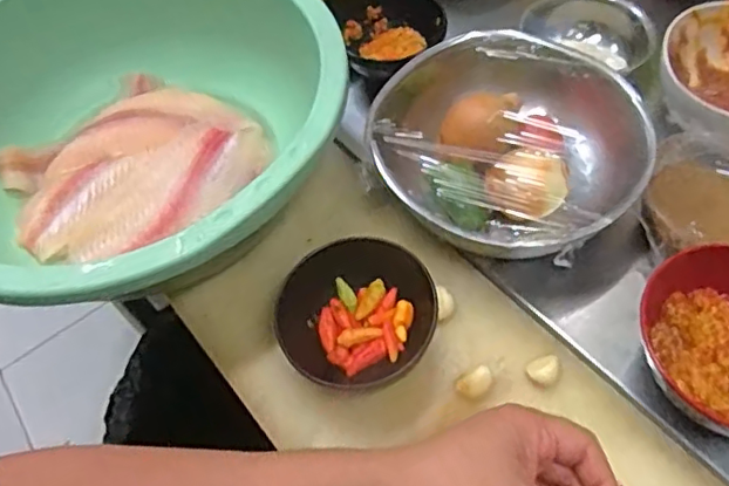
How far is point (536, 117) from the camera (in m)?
0.516
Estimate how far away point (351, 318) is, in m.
0.475
